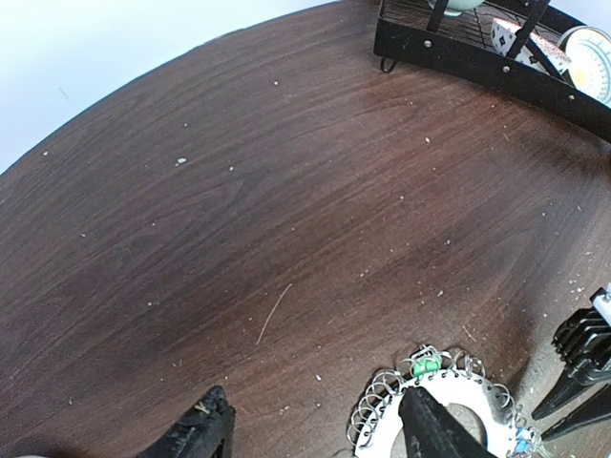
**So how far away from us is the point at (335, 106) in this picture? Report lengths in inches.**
13

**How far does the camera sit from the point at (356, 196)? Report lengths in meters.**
0.28

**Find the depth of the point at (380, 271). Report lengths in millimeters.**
259

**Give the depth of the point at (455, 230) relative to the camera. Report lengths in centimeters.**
27

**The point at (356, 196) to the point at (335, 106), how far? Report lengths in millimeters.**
110

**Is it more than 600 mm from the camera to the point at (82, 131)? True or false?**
false

